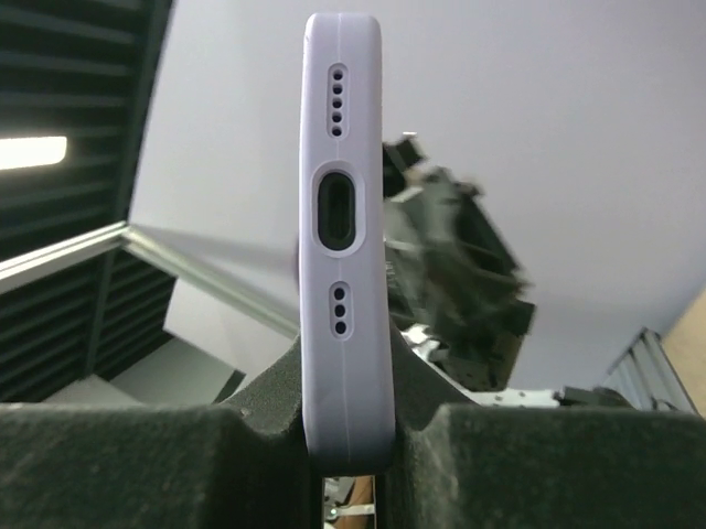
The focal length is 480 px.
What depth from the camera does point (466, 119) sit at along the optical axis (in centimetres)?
70.3

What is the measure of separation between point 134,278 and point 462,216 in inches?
133.79

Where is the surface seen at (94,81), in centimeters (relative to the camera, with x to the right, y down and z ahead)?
(-130.9, -92.8, 242.1)

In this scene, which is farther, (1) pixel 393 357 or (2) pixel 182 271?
(2) pixel 182 271

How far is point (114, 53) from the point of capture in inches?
96.60

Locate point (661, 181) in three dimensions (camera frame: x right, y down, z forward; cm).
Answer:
(42.1, -11.4, 64.9)

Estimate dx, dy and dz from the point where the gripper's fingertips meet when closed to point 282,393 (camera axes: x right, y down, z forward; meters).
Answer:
(-0.011, 0.005, -0.066)

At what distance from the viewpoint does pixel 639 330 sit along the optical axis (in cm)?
72.8

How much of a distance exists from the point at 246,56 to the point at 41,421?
82.6cm

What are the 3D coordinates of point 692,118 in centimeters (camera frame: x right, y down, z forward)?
(43.9, -18.9, 61.4)

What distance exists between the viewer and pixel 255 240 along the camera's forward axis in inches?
35.11

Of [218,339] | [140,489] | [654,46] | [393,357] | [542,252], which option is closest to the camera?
[140,489]

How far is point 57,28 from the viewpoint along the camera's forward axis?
213.6cm

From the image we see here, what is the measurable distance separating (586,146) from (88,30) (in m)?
2.451

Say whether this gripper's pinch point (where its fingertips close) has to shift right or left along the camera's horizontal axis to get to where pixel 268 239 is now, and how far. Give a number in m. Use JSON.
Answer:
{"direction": "left", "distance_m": 0.154}

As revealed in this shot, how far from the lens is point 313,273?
7.2 centimetres

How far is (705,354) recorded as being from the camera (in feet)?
1.884

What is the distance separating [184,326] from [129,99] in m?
1.935

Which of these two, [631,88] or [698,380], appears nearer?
[698,380]

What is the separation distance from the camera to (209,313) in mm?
1202

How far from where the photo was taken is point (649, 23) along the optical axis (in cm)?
59.7

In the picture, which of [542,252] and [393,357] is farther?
[542,252]

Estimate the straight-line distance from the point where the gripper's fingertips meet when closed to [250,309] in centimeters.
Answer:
78.8

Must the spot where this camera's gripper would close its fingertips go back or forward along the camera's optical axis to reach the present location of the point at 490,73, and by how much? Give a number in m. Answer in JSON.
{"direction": "forward", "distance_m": 0.523}

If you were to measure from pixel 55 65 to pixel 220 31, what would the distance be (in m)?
1.931

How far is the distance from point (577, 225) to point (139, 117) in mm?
2699

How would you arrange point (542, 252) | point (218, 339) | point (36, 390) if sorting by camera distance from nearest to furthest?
point (542, 252) < point (218, 339) < point (36, 390)
